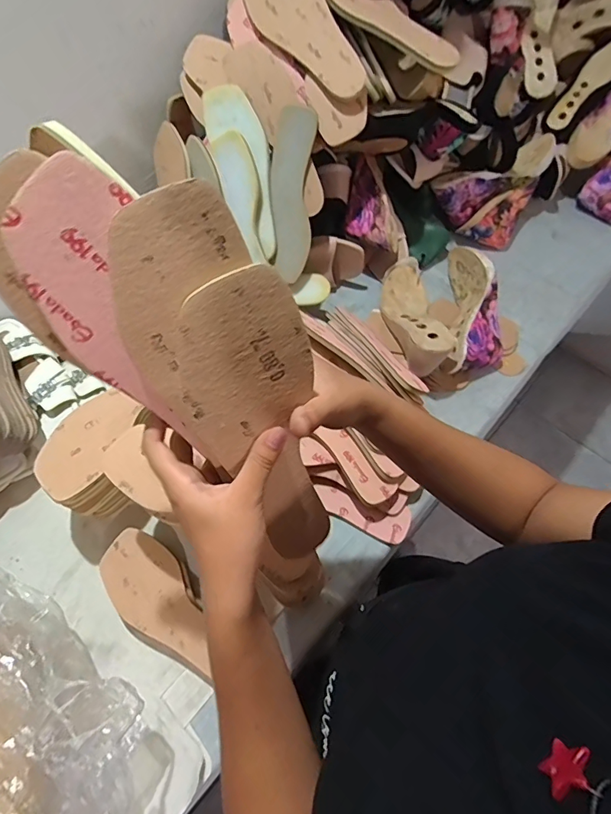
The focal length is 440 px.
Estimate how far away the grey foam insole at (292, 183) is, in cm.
66.6
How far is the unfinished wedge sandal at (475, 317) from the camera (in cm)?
72.4
